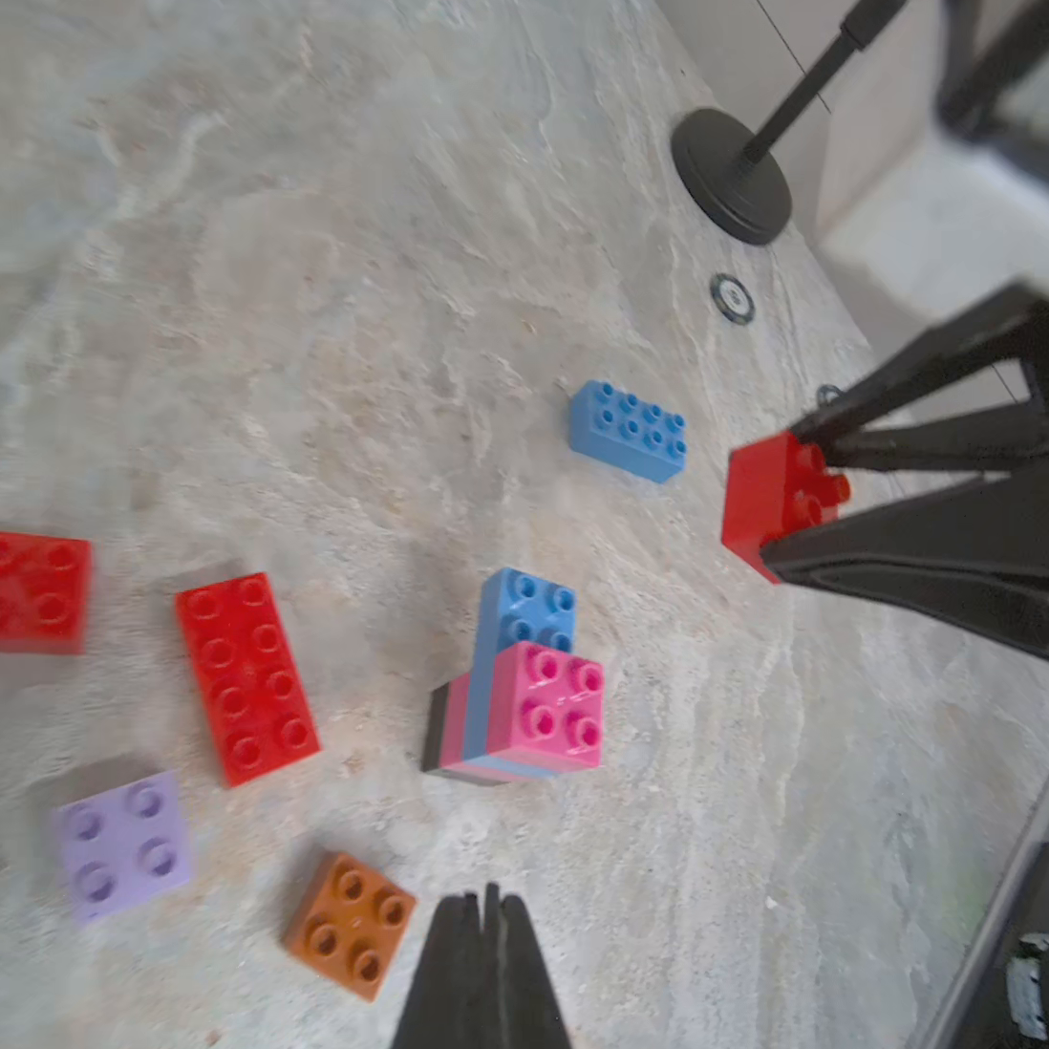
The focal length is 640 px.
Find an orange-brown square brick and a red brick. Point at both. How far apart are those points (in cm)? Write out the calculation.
Orange-brown square brick: at (352, 924), depth ≈ 20.1 cm
Red brick: at (772, 495), depth ≈ 19.3 cm
Offset in the image plane ≈ 17.9 cm
Depth offset = 20.1 − 19.3 = 0.8 cm
Straight-line distance = √(offset in the image plane² + depth offset²) = √(17.9² + 0.8²) = 17.9 cm
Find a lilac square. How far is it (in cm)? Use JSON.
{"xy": [123, 844], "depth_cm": 18.1}
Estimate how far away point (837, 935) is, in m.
0.313
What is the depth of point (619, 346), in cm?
37.7
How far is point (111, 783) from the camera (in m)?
0.200
